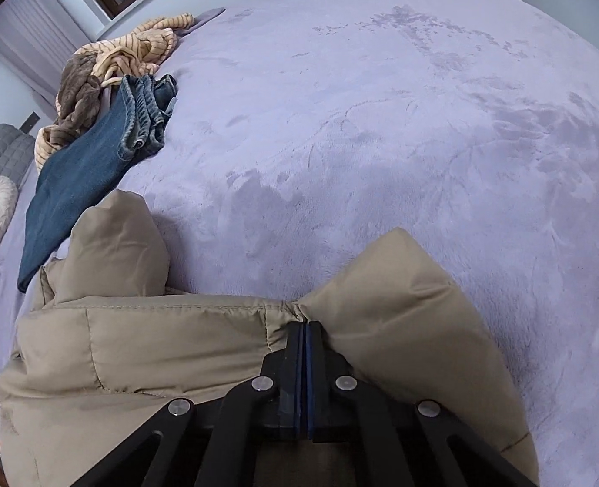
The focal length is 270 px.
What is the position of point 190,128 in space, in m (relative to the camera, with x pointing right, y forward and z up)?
(-0.126, 0.274, 0.135)

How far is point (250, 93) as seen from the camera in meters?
0.266

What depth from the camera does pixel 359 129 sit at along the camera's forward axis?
176 millimetres

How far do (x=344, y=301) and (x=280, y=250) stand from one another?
55mm

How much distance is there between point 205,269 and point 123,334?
6.6cm

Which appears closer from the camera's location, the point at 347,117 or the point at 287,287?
the point at 287,287

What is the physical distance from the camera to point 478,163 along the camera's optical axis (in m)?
0.137

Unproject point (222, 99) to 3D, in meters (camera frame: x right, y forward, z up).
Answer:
(-0.094, 0.284, 0.177)

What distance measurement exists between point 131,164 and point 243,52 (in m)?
0.270

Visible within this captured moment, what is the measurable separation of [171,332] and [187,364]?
1.7 cm

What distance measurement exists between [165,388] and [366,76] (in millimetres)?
294

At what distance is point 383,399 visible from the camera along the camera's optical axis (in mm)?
66

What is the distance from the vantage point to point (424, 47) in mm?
228

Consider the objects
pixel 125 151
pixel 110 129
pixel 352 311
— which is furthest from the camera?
pixel 110 129

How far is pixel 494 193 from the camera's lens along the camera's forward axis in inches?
4.92

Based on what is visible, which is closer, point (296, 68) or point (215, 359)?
point (215, 359)

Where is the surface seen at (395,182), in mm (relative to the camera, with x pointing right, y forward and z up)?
(56, 148, 37)

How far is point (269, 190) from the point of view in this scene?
169mm

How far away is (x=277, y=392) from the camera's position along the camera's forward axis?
0.074 metres

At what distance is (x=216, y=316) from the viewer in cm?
11.4

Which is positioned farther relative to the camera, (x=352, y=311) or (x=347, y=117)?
(x=347, y=117)

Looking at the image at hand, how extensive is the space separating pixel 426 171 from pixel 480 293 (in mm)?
79

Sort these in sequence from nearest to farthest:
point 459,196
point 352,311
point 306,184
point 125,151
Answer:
1. point 352,311
2. point 459,196
3. point 306,184
4. point 125,151
